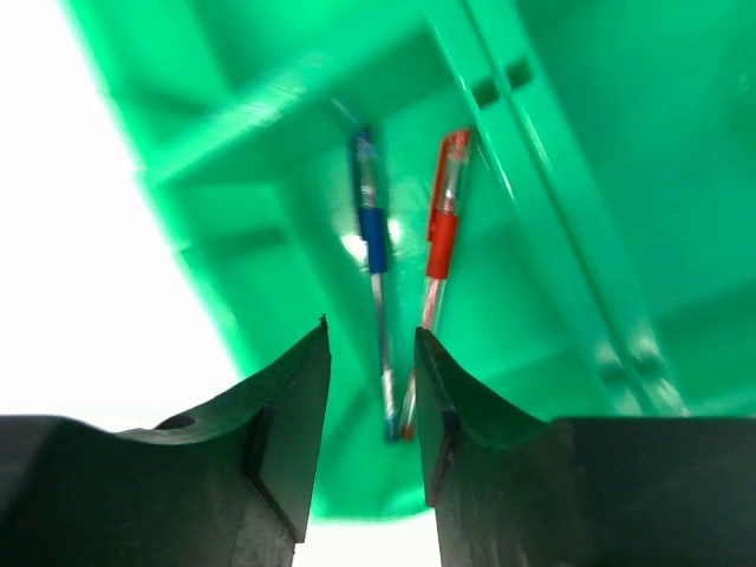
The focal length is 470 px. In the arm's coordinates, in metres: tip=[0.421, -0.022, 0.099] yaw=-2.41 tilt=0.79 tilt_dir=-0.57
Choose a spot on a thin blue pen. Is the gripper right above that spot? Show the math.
Thin blue pen: at (375, 236)
Spot straight below the gripper: (418, 303)
Offset right in the picture ≈ -0.019 m
Offset up in the picture ≈ 0.032 m
Picture right, in the arm's axes = (cos(yaw), sin(yaw)) = (cos(-2.41), sin(-2.41)) = (-0.744, -0.668)
Picture up, in the arm's axes = (-sin(yaw), cos(yaw)) = (0.668, -0.744)
Move = offset right × picture right + offset up × picture up = -0.019 × (-0.744, -0.668) + 0.032 × (0.668, -0.744) = (0.036, -0.011) m
New position = tip + move = (0.421, -0.022) + (0.036, -0.011) = (0.457, -0.033) m
Length of the move = √(0.036² + (-0.011)²) = 0.038 m
Lined up (within 0.02 m)? 0.038 ≥ 0.02, so no
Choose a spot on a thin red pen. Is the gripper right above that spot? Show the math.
Thin red pen: at (441, 230)
Spot straight below the gripper: (418, 303)
Offset right in the picture ≈ 0.012 m
Offset up in the picture ≈ 0.035 m
Picture right, in the arm's axes = (cos(yaw), sin(yaw)) = (cos(-2.41), sin(-2.41)) = (-0.744, -0.668)
Picture up, in the arm's axes = (-sin(yaw), cos(yaw)) = (0.668, -0.744)
Move = offset right × picture right + offset up × picture up = 0.012 × (-0.744, -0.668) + 0.035 × (0.668, -0.744) = (0.014, -0.034) m
New position = tip + move = (0.421, -0.022) + (0.014, -0.034) = (0.435, -0.056) m
Length of the move = √(0.014² + (-0.034)²) = 0.037 m
Lined up (within 0.02 m)? 0.037 ≥ 0.02, so no
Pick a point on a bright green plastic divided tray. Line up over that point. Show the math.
Bright green plastic divided tray: at (567, 142)
Spot straight below the gripper: (418, 303)
Offset right in the picture ≈ 0.057 m
Offset up in the picture ≈ 0.059 m
Picture right, in the arm's axes = (cos(yaw), sin(yaw)) = (cos(-2.41), sin(-2.41)) = (-0.744, -0.668)
Picture up, in the arm's axes = (-sin(yaw), cos(yaw)) = (0.668, -0.744)
Move = offset right × picture right + offset up × picture up = 0.057 × (-0.744, -0.668) + 0.059 × (0.668, -0.744) = (-0.003, -0.082) m
New position = tip + move = (0.421, -0.022) + (-0.003, -0.082) = (0.418, -0.104) m
Length of the move = √((-0.003)² + (-0.082)²) = 0.082 m
Lined up before moving (within 0.02 m)? 0.082 ≥ 0.02, so no
